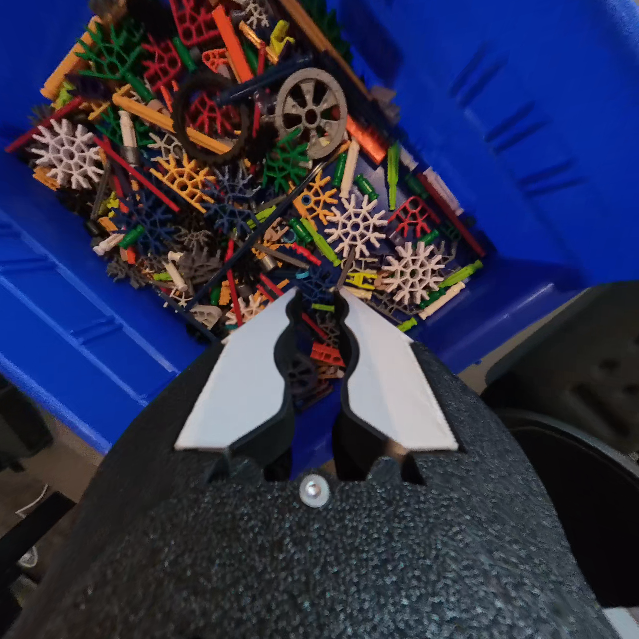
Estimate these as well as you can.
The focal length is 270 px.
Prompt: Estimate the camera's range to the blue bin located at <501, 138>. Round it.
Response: Approximately 10 centimetres.

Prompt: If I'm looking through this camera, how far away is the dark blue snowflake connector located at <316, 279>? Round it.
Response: Approximately 17 centimetres.

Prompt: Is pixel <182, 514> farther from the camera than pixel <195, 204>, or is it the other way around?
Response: Pixel <195, 204>.

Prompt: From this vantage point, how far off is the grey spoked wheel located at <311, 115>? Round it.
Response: Approximately 15 centimetres.

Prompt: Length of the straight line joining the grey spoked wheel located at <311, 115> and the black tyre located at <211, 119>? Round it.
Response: Approximately 6 centimetres.

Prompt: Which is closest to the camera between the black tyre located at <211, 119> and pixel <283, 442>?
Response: Pixel <283, 442>.

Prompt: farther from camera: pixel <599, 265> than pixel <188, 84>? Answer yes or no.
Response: No.

